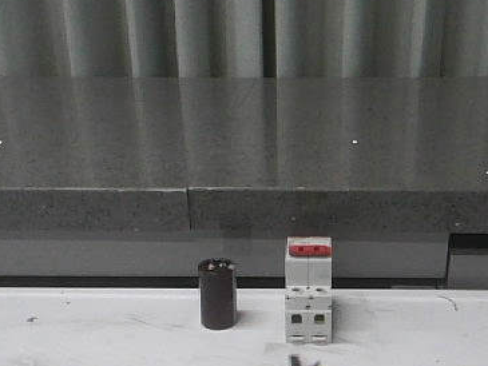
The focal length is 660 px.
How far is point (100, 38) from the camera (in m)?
1.174
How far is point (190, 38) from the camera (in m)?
1.148
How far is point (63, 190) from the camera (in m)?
0.566
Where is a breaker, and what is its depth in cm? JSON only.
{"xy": [310, 290], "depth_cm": 49.7}
